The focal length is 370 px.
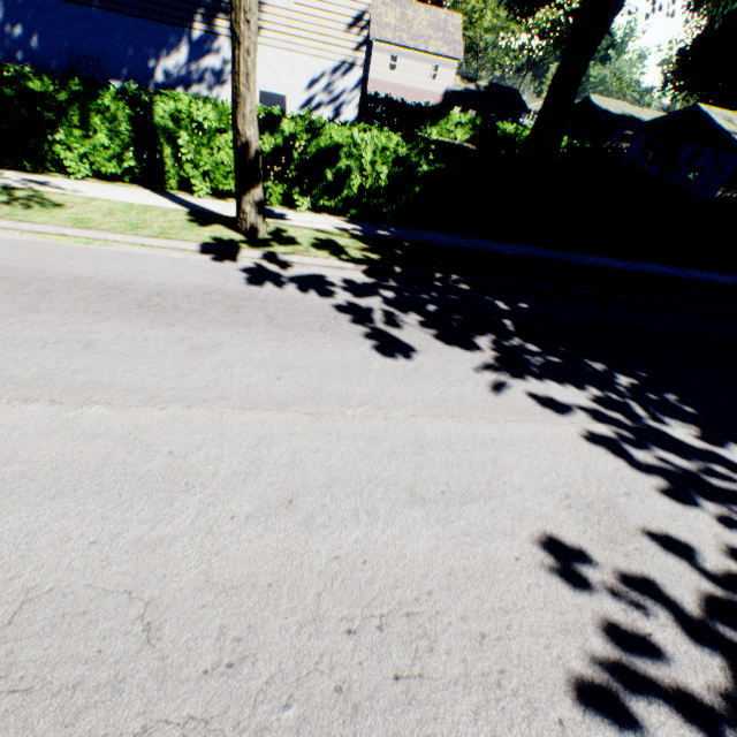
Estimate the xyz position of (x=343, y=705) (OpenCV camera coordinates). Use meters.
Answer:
(-0.16, 2.24, 2.45)

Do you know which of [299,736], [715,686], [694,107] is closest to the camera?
[299,736]

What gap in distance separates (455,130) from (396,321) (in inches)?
1512

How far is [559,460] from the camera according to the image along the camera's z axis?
15.0 feet

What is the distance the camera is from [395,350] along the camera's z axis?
5836 millimetres

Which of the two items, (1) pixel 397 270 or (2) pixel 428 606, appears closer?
(2) pixel 428 606

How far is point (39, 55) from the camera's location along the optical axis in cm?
1006

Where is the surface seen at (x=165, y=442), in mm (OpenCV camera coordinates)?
(-2089, 763, 3787)

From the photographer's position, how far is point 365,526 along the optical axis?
11.3 feet

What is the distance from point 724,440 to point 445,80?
53.2m

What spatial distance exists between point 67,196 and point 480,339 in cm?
948

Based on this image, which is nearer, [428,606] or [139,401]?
[428,606]

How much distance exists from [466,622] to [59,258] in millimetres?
7967

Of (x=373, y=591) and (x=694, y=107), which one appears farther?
(x=694, y=107)

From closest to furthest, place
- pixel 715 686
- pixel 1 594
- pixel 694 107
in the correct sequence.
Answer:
pixel 1 594, pixel 715 686, pixel 694 107

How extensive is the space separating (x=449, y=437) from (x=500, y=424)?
2.71 feet

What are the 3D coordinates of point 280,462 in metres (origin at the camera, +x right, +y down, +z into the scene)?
(-0.92, 0.98, 3.84)

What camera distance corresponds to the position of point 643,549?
3764 mm

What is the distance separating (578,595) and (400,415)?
2491mm

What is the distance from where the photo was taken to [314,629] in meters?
2.75

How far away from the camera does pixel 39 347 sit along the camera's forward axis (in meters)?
4.55

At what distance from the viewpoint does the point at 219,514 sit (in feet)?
10.8

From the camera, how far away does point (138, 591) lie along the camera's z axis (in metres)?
2.75
